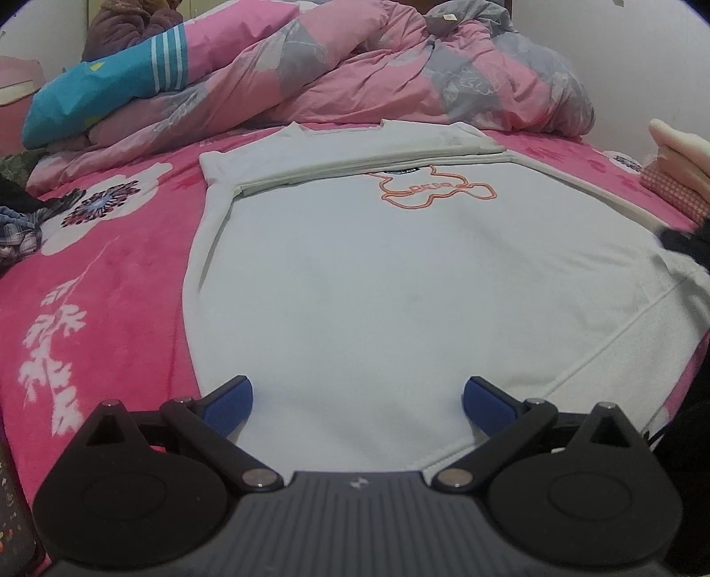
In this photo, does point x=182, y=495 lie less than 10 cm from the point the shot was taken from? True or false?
true

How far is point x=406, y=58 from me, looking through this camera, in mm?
628

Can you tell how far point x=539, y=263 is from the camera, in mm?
224

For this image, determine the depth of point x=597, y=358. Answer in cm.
15.4

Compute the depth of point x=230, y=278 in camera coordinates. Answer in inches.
8.3

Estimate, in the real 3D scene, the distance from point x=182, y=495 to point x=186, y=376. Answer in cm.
11.6

